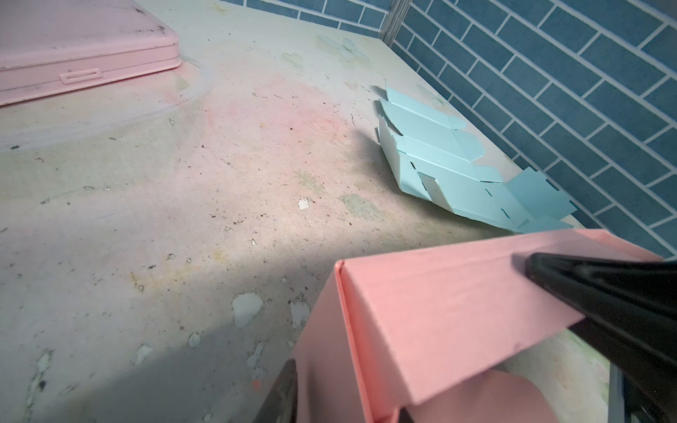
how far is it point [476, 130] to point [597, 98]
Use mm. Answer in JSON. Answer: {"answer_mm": 197}
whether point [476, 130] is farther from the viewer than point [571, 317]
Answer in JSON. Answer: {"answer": true}
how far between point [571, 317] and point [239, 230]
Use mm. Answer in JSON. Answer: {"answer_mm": 185}
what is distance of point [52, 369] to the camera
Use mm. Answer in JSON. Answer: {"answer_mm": 109}
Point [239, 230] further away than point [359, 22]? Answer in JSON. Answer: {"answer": false}
